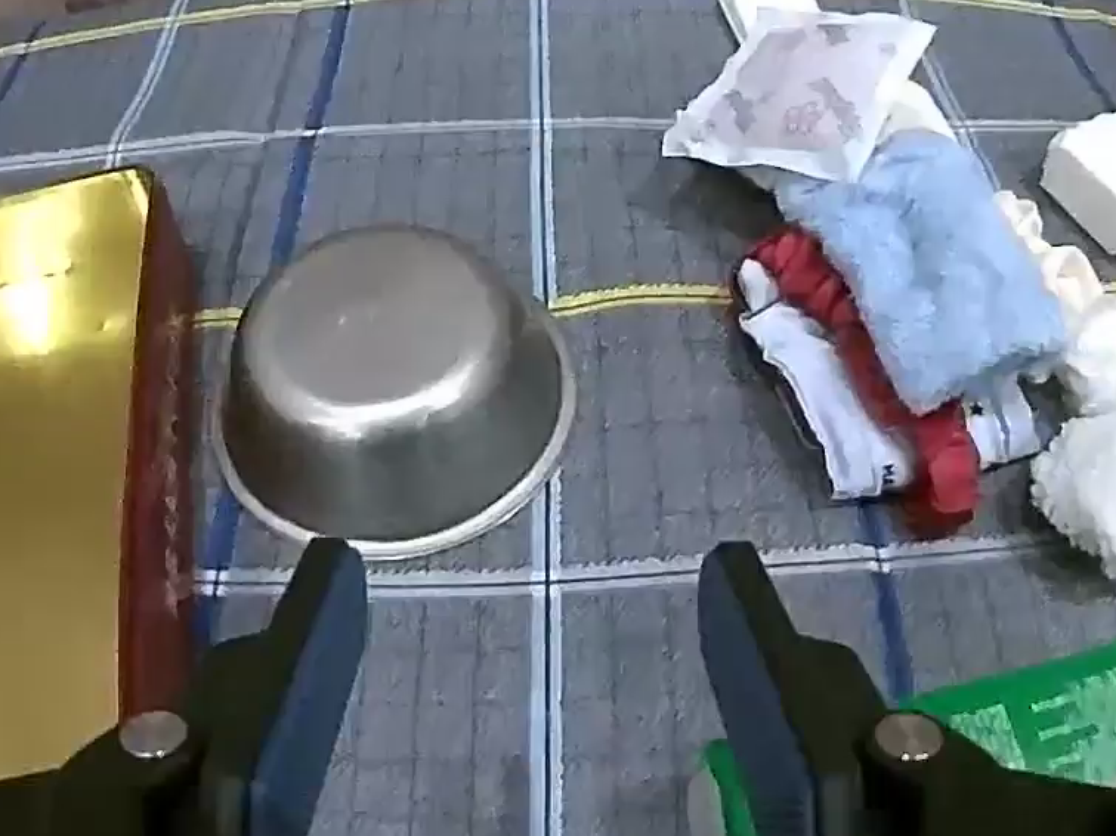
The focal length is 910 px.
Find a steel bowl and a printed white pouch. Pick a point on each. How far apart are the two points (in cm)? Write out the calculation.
Steel bowl: at (398, 399), depth ≈ 26.4 cm
Printed white pouch: at (804, 96), depth ≈ 31.3 cm
Gap across the image ≈ 17.4 cm
Depth gap = 31.3 - 26.4 = 4.9 cm
Straight-line distance = √(gap across the image² + depth gap²) = √(17.4² + 4.9²) = 18.1 cm
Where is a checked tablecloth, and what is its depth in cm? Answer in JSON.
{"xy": [546, 776], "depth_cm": 22.4}
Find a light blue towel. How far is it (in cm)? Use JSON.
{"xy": [930, 273], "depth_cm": 26.8}
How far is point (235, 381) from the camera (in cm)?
28.1
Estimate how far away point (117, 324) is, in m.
0.334
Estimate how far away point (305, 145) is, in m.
0.403
